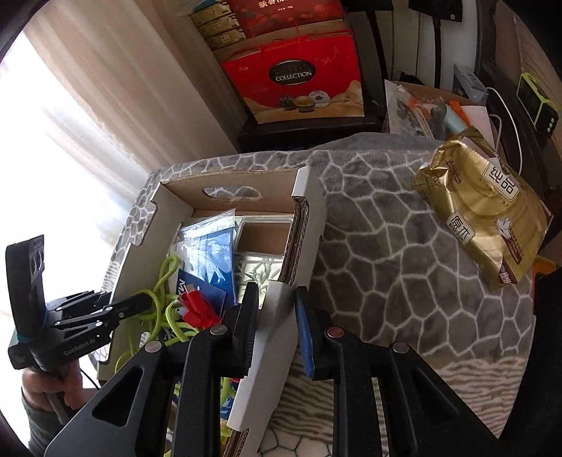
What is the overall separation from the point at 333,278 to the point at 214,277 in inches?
3.90

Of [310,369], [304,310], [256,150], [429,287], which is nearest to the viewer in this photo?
[310,369]

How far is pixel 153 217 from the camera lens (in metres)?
0.215

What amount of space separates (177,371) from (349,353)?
2.45 inches

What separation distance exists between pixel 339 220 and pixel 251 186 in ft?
0.277

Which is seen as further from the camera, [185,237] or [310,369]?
[185,237]

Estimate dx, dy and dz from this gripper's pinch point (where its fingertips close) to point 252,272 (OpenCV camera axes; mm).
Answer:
(-20, -5, 44)

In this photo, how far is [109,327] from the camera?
135mm

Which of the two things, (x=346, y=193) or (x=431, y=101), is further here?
(x=431, y=101)

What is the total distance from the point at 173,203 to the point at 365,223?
0.209 metres

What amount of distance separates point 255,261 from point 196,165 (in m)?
0.214

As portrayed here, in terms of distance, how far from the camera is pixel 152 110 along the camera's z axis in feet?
1.225

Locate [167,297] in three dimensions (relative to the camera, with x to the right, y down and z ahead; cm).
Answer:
(-11.0, 6.6, 19.5)

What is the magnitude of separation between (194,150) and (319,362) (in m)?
0.584

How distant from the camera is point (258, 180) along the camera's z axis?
0.171 m

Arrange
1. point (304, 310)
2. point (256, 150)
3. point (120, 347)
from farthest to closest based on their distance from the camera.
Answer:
point (256, 150), point (120, 347), point (304, 310)

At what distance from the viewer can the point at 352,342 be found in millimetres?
68

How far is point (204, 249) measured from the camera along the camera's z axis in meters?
0.192

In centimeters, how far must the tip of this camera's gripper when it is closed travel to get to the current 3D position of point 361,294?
7.5

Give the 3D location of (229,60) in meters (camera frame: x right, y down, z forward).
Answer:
(-0.117, -0.439, 0.408)

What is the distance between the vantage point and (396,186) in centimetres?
18.5

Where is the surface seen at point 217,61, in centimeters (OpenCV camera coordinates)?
(-17.3, -52.1, 48.2)

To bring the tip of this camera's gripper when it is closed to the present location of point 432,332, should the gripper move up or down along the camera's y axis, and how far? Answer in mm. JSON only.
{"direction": "down", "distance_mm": 40}

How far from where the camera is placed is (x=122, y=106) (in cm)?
28.9

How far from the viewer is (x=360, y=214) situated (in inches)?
7.37

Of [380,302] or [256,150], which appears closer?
[380,302]

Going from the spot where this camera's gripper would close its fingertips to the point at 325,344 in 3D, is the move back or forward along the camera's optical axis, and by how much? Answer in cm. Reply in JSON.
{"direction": "back", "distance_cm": 5.6}
